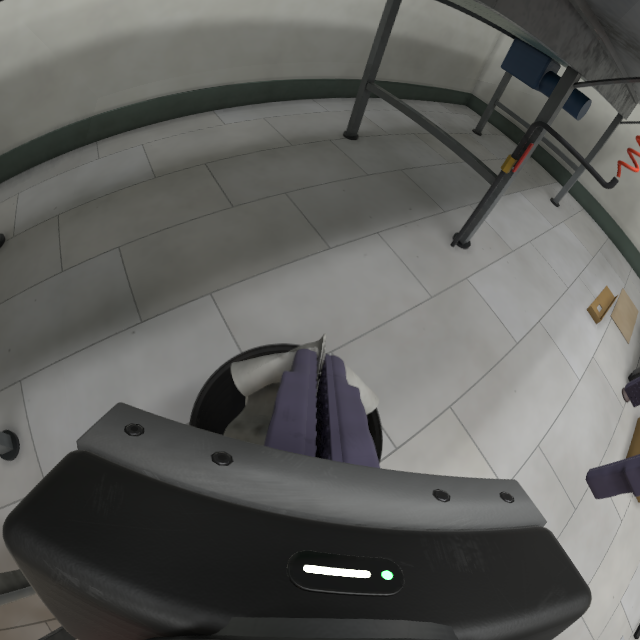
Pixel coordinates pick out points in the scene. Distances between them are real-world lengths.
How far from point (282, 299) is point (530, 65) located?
1.735 m

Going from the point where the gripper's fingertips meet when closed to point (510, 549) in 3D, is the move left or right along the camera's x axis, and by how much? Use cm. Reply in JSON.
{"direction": "right", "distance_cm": 4.2}

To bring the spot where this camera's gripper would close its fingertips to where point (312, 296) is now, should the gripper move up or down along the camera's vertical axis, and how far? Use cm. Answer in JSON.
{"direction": "up", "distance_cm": 8.7}

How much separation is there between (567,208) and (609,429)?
4.593 feet

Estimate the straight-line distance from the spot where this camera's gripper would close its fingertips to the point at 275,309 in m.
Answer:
0.599

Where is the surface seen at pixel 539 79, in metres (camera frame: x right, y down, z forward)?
(1.116, -1.223, 1.082)

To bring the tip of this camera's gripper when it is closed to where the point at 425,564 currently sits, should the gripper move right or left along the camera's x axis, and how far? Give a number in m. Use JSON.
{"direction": "right", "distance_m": 0.021}

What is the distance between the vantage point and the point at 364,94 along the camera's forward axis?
108.3 centimetres

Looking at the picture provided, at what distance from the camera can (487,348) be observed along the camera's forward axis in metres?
0.846

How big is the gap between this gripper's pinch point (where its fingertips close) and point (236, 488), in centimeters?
12.9

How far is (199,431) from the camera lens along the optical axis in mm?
69

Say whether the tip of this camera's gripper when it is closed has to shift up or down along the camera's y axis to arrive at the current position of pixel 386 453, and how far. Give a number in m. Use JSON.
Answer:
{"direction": "down", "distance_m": 0.255}

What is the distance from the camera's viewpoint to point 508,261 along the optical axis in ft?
3.523

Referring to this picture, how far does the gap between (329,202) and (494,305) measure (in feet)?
2.040

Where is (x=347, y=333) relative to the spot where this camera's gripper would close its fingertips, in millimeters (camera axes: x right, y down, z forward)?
(68, 3, 595)

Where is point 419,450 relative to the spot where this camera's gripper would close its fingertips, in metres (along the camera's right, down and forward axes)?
(0.223, 0.260, 0.482)

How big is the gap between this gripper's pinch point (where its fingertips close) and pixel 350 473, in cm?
11.5

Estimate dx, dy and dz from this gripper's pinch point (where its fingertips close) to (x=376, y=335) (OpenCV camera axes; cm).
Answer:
(14.0, 0.9, 60.9)

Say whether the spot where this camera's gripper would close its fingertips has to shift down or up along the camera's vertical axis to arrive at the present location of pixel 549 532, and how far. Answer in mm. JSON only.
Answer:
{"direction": "down", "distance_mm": 21}

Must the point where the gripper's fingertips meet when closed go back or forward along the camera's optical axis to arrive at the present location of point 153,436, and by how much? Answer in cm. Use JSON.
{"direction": "back", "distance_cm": 12.2}
